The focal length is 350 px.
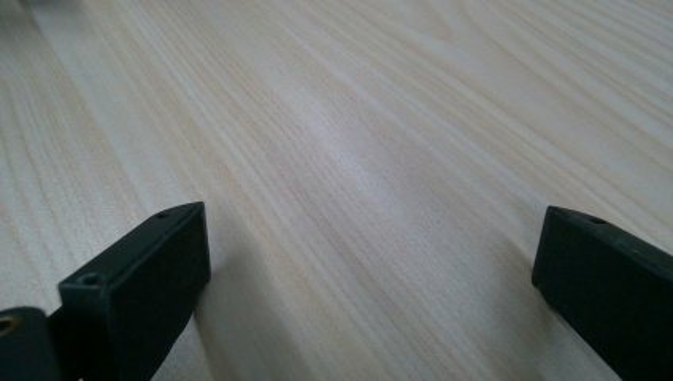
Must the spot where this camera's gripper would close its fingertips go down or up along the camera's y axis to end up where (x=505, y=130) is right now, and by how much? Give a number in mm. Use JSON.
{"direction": "up", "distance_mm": 27}

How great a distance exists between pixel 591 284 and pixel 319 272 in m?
0.064

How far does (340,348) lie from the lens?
0.089 m

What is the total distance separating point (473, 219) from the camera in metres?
0.105

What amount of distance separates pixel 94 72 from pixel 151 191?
2.52 inches

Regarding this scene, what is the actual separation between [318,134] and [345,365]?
73 millimetres

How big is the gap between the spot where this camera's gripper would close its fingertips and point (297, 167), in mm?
26

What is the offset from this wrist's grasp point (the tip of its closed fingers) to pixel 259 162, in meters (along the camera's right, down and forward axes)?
(-0.034, -0.016, 0.003)

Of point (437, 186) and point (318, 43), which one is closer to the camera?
point (437, 186)

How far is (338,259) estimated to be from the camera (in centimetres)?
10.0

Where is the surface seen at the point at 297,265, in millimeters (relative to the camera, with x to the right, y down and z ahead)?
(-11, 22, 99)

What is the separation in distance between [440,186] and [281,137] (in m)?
0.056

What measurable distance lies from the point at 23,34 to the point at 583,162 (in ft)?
0.737

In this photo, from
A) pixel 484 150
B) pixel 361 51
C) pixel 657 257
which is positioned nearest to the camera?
pixel 657 257

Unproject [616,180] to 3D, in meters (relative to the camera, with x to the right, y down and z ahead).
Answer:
(0.091, -0.003, 0.111)

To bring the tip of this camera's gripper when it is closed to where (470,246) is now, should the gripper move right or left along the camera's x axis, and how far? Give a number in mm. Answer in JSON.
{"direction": "right", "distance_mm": 31}

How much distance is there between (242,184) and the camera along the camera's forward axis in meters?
0.111

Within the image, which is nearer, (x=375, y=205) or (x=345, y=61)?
(x=375, y=205)

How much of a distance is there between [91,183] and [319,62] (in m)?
0.091

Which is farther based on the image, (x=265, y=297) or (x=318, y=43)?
(x=318, y=43)

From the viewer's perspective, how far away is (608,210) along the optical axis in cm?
10.7

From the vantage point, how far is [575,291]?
0.075 meters

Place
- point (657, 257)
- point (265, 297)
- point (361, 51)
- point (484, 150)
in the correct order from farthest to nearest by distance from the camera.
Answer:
point (361, 51) > point (484, 150) > point (265, 297) > point (657, 257)

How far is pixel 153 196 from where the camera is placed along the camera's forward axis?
0.360ft

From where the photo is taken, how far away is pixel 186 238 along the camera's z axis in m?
0.068

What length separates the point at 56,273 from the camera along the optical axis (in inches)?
3.88

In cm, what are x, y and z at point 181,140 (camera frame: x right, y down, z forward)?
(-5.3, -1.7, 11.9)
